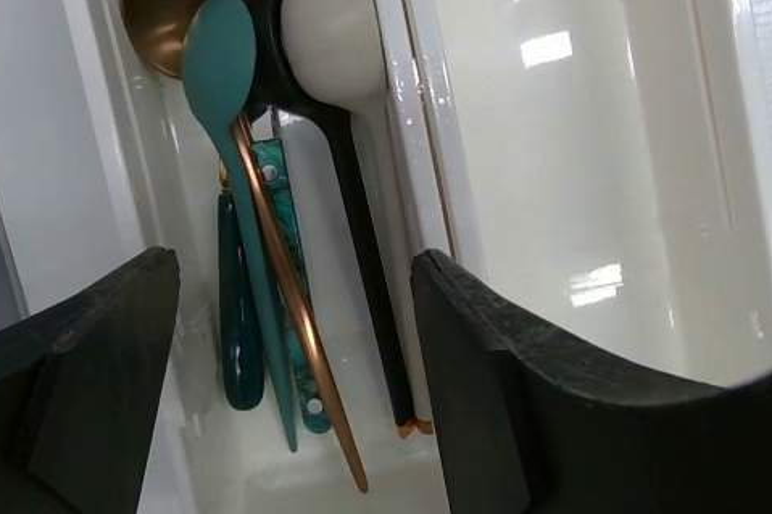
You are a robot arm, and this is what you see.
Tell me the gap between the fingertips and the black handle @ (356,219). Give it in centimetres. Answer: 7.8 cm
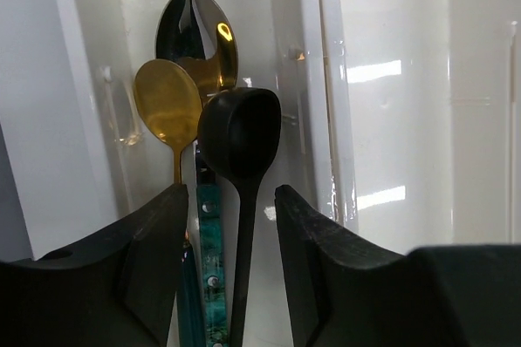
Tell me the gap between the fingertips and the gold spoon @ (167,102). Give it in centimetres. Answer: 5.7 cm
